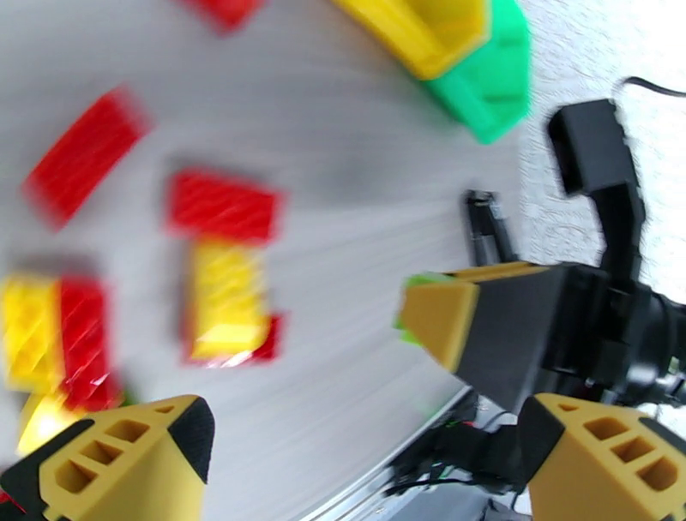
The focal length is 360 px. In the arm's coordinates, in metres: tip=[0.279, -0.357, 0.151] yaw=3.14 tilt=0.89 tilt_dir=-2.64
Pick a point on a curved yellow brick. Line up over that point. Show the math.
Curved yellow brick: at (230, 308)
Where the gripper would land: (206, 342)
Gap right in the image ~ 0.015 m
Gap up in the image ~ 0.014 m
Image right, in the arm's axes = (cos(yaw), sin(yaw)) = (cos(3.14), sin(3.14)) = (-1.000, 0.002)
Image up, in the arm's axes = (-sin(yaw), cos(yaw)) = (-0.002, -1.000)
Move = gap right * image right + gap up * image up = 0.015 * (-1.000, 0.002) + 0.014 * (-0.002, -1.000) = (-0.015, -0.014) m
New position = tip + move = (0.279, -0.357) + (-0.015, -0.014) = (0.264, -0.371) m
Distance to move = sqrt((-0.015)**2 + (-0.014)**2) = 0.021 m
Lined up before moving (within 0.02 m)? 0.021 >= 0.02, so no
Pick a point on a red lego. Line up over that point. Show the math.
Red lego: at (215, 205)
Where the gripper would land: (206, 342)
Gap right in the image ~ 0.017 m
Gap up in the image ~ 0.064 m
Image right, in the arm's axes = (cos(yaw), sin(yaw)) = (cos(3.14), sin(3.14)) = (-1.000, 0.002)
Image up, in the arm's axes = (-sin(yaw), cos(yaw)) = (-0.002, -1.000)
Move = gap right * image right + gap up * image up = 0.017 * (-1.000, 0.002) + 0.064 * (-0.002, -1.000) = (-0.017, -0.064) m
New position = tip + move = (0.279, -0.357) + (-0.017, -0.064) = (0.262, -0.421) m
Distance to move = sqrt((-0.017)**2 + (-0.064)**2) = 0.066 m
Lined up before moving (within 0.02 m)? 0.066 >= 0.02, so no
